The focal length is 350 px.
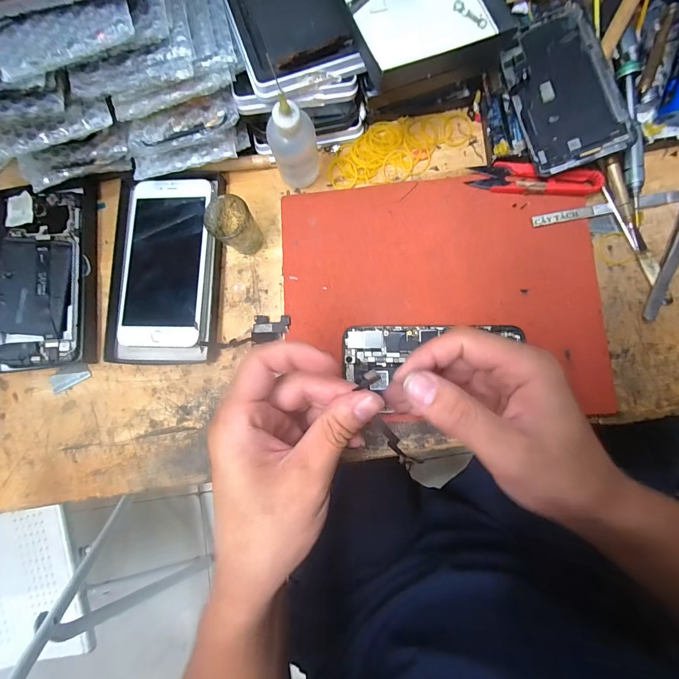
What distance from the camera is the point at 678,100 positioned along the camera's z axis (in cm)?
26.0

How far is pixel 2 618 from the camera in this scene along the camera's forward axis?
61.7cm

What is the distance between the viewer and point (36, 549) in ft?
2.01

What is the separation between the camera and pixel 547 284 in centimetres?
27.9

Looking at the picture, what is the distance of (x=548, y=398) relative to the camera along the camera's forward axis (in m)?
0.18

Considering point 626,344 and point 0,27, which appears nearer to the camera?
point 0,27

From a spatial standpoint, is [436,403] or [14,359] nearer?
[436,403]

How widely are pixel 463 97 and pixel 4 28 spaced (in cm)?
32.9

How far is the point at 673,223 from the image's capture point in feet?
0.91

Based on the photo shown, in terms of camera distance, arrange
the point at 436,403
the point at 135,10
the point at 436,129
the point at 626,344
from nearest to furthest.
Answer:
the point at 436,403 < the point at 135,10 < the point at 626,344 < the point at 436,129

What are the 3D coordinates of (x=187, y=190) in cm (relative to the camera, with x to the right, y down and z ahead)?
(-14.0, -13.8, 32.0)

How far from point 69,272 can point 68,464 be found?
0.565 feet

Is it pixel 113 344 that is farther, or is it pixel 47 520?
pixel 47 520

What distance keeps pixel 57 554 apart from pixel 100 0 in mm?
777

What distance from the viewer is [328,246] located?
30.7 cm

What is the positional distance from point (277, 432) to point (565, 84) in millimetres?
344

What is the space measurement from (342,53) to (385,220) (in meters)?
0.12

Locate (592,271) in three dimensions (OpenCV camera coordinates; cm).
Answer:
(20.1, -5.5, 27.8)

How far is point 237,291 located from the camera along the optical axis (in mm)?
316

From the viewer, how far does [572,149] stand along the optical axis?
10.56 inches

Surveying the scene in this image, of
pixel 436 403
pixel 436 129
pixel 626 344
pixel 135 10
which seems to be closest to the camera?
pixel 436 403

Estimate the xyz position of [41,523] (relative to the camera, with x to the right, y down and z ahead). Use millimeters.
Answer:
(-514, 316, 603)

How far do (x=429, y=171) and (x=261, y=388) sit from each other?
0.794ft
